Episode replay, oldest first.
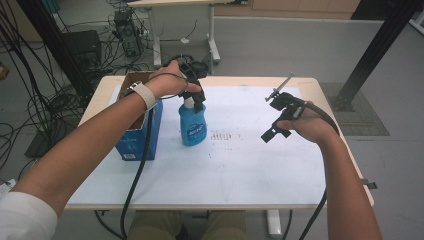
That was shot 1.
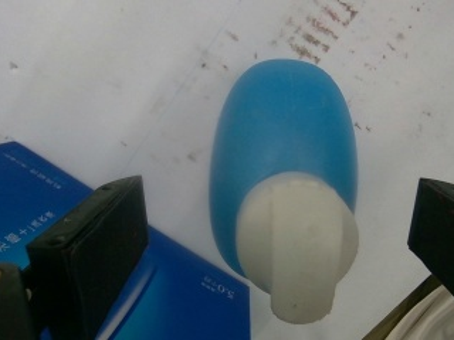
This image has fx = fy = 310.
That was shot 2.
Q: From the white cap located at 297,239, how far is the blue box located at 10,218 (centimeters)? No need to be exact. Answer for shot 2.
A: 20 centimeters.
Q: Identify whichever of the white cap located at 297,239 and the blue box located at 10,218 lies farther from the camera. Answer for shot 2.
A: The blue box.
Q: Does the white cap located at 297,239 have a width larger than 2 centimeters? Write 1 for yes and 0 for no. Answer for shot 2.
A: 1
